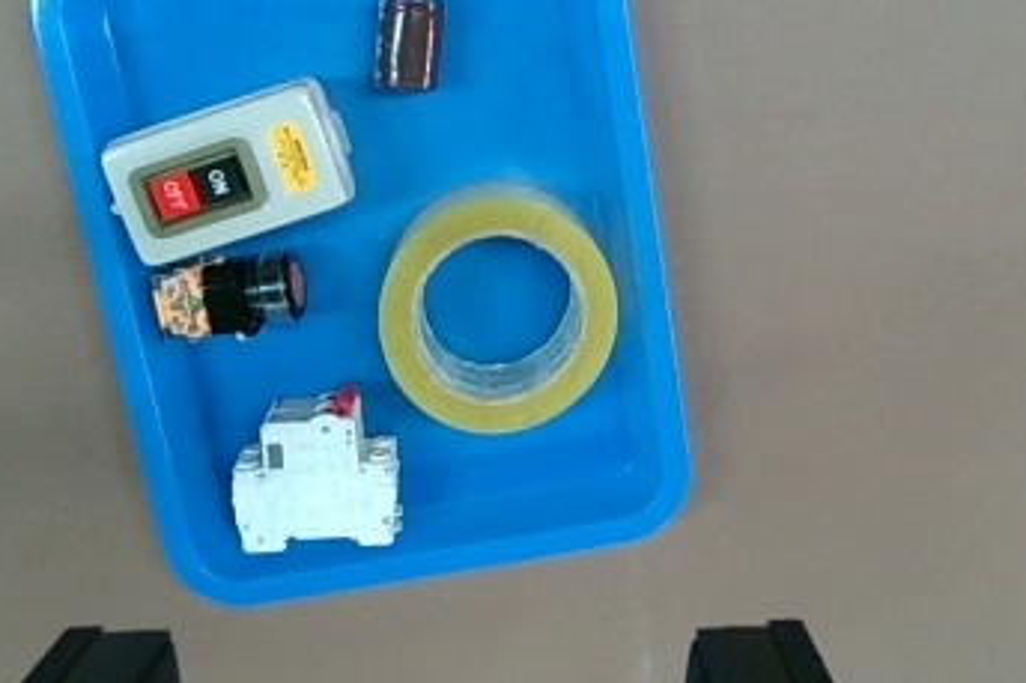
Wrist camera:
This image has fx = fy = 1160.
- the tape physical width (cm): 10.8
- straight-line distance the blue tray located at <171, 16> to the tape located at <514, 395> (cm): 24.0
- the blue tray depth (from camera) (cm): 54.2
